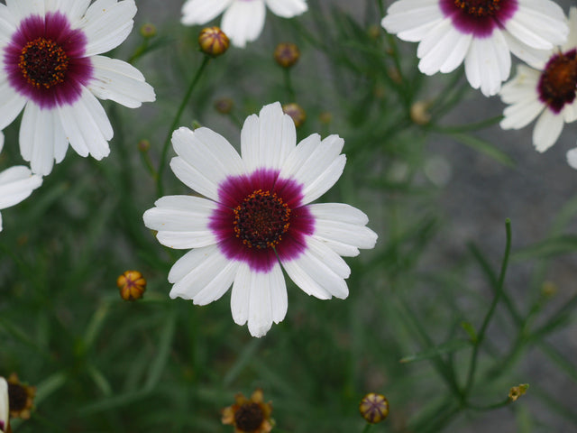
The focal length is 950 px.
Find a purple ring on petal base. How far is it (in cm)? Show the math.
Location: (284, 240)
Opposite edges: (218, 196), (306, 244)
Apparent size = √((306 - 218)² + (244 - 196)²) = 100 px
Real size ≈ 2.1 cm
Depth = focal length · real size / apparent size = 950 · 2.1 / 100 = 19.9 cm
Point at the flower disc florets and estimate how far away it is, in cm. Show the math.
Location: (261, 219)
Opposite edges: (244, 244), (279, 197)
Apparent size = √((279 - 244)² + (244 - 197)²) = 59 px
Real size ≈ 1.2 cm
Depth = focal length · real size / apparent size = 950 · 1.2 / 59 = 19.3 cm
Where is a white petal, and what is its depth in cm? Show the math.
Location: (259, 299)
Opposite edges: (257, 336), (260, 271)
Apparent size = √((260 - 257)² + (336 - 271)²) = 65 px
Real size ≈ 1.3 cm
Depth = focal length · real size / apparent size = 950 · 1.3 / 65 = 19.0 cm
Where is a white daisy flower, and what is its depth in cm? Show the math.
Location: (258, 219)
Opposite edges: (187, 129), (321, 299)
Apparent size = √((321 - 187)² + (299 - 129)²) = 216 px
Real size ≈ 4.5 cm
Depth = focal length · real size / apparent size = 950 · 4.5 / 216 = 19.8 cm
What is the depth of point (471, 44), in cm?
21.1
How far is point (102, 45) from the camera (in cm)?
20.0
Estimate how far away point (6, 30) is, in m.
0.203
